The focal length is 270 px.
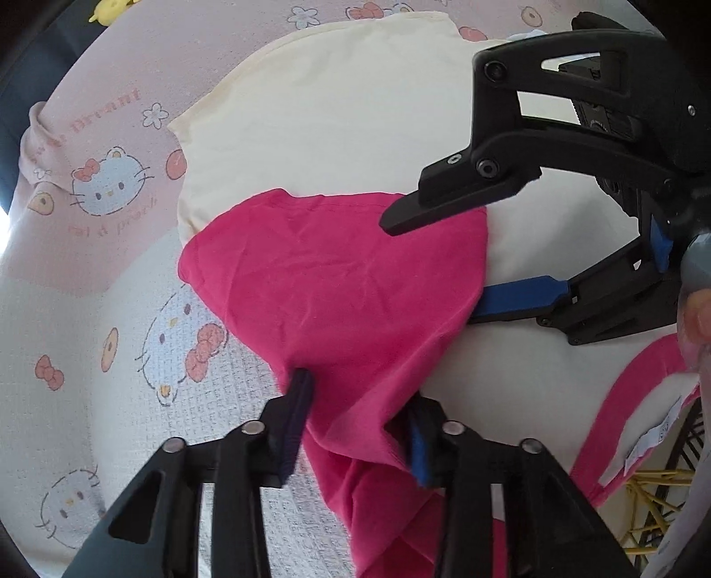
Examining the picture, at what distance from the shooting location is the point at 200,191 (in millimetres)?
275

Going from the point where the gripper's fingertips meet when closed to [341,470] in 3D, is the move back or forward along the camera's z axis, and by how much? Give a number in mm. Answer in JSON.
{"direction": "back", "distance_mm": 35}

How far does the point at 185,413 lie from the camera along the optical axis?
0.16 m

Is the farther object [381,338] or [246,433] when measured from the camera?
[381,338]

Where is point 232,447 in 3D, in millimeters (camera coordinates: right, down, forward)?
(-33, 41, 63)

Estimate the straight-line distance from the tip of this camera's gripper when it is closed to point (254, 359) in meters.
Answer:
0.07

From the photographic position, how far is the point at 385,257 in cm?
14.2

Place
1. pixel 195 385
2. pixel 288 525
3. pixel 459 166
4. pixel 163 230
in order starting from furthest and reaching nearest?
1. pixel 163 230
2. pixel 195 385
3. pixel 288 525
4. pixel 459 166

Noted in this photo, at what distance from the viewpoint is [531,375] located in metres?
0.10

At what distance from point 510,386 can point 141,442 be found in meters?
0.27

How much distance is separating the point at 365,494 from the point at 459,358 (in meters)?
0.07

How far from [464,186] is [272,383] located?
0.449 ft

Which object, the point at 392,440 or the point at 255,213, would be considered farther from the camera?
the point at 255,213

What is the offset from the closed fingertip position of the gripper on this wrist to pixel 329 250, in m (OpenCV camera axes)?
(-0.013, -0.063, 0.022)

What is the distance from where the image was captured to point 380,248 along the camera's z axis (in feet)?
0.48

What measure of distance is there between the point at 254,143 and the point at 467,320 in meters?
0.29

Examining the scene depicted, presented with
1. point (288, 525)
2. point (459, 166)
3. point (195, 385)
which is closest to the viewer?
point (459, 166)

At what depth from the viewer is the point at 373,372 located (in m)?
0.11

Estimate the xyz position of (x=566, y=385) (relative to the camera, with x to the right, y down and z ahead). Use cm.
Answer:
(9.8, 3.9, 9.3)

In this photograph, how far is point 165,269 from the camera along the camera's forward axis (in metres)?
0.25

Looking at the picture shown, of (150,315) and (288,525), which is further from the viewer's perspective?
(150,315)

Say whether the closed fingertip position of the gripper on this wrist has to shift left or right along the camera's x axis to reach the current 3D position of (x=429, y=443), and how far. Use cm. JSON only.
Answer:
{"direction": "right", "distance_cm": 2.2}

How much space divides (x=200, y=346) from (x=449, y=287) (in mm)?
174

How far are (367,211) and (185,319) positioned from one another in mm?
169

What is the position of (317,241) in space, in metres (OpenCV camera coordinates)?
(-0.021, -0.035, 0.158)

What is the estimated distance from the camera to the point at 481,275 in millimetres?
122

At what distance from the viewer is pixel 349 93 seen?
24.2 centimetres
